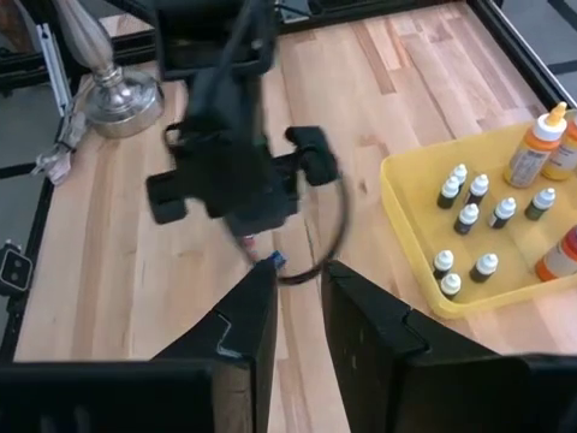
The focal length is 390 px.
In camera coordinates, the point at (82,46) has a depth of 0.521 m.
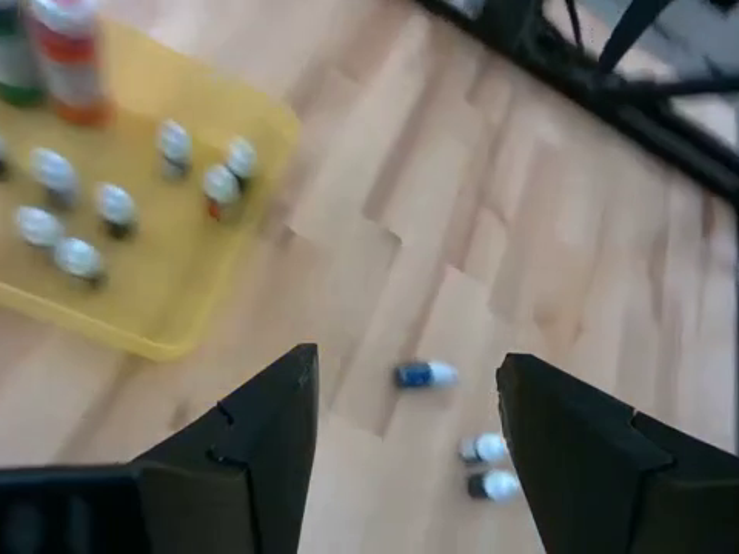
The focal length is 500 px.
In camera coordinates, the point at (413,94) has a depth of 0.483 m.
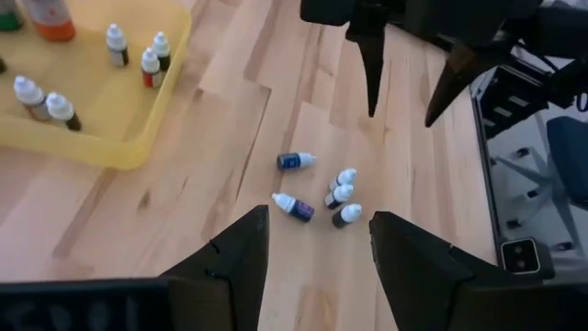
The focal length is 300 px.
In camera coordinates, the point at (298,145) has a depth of 0.379 m.
